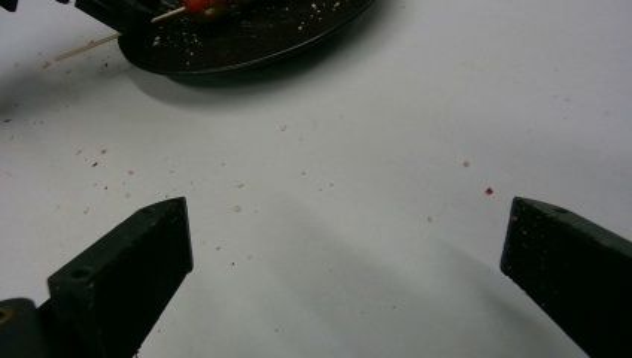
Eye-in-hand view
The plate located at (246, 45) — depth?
21 centimeters
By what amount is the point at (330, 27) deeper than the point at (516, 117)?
4 centimeters
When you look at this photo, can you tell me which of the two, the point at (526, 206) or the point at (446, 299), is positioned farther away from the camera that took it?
The point at (446, 299)
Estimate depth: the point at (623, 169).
12 centimeters
